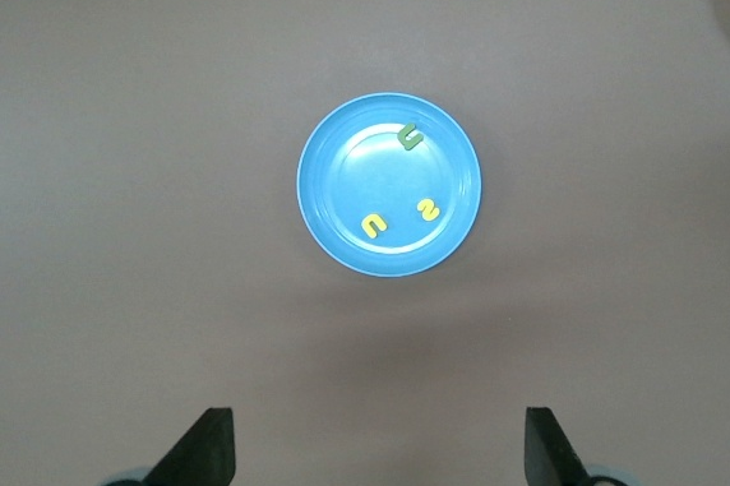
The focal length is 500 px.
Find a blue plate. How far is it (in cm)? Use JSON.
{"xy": [389, 181], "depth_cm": 54.6}
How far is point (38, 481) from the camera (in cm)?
60.1
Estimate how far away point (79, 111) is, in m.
0.543
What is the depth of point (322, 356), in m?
0.578
